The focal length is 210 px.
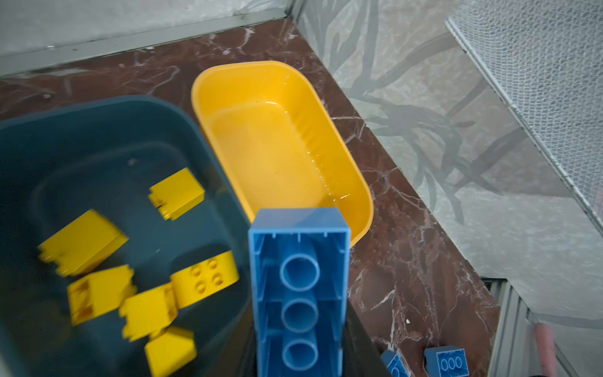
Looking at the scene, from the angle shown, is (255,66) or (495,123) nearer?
(255,66)

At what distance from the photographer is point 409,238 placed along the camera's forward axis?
0.38m

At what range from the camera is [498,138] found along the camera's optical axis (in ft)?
1.16

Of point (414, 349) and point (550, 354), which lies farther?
point (550, 354)

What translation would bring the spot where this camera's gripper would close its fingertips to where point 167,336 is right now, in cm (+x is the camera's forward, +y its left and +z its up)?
(8.7, 11.3, -6.8)

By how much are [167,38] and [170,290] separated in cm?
32.7

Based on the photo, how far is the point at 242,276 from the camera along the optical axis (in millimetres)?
247

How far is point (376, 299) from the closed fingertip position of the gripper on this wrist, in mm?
272

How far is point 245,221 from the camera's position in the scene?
20.6cm

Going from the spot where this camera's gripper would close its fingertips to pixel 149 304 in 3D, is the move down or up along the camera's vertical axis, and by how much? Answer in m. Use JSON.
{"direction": "down", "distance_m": 0.043}

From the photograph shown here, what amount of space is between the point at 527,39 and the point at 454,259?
0.34 meters

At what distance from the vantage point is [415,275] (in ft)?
1.19

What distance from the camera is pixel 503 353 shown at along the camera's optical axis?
39.4 centimetres

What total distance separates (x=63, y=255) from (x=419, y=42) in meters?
0.52

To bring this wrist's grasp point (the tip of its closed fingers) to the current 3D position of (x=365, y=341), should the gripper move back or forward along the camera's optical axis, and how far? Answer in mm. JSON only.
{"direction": "back", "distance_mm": 28}

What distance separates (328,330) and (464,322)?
0.44m

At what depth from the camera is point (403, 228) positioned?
1.260 ft

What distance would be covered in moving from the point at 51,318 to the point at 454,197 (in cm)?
59.8

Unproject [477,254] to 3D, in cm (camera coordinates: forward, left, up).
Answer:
(48.0, -40.3, -14.3)

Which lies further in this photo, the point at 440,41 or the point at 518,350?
the point at 518,350

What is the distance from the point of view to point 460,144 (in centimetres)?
39.5

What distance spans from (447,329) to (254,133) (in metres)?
0.43

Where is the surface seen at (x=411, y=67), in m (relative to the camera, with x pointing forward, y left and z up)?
(0.386, -0.203, 0.206)

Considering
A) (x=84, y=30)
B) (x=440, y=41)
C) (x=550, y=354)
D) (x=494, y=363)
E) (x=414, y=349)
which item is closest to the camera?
(x=84, y=30)

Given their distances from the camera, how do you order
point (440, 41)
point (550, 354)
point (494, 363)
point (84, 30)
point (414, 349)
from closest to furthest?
point (84, 30) < point (414, 349) < point (440, 41) < point (494, 363) < point (550, 354)

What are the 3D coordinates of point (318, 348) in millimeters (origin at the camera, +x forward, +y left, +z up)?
(80, -7, -57)

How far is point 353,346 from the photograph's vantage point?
65mm
